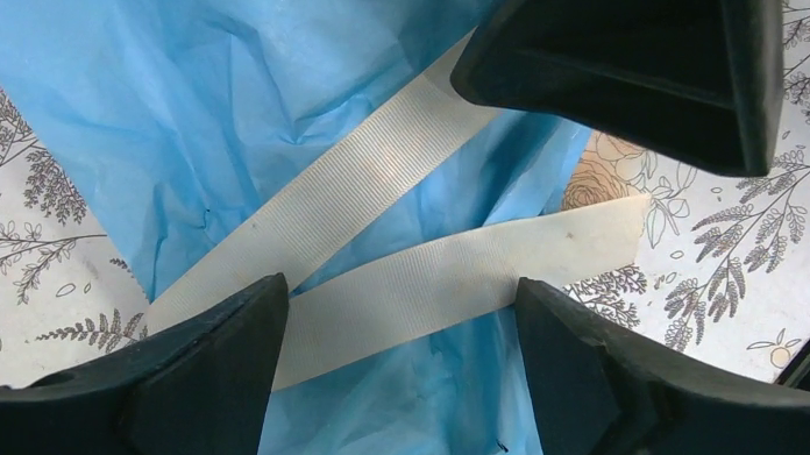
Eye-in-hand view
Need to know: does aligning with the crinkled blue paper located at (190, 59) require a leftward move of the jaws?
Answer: Yes.
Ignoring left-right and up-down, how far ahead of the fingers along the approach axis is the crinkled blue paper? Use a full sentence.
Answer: In the pointing direction, the distance still to close between the jaws and the crinkled blue paper is 5.0 centimeters.
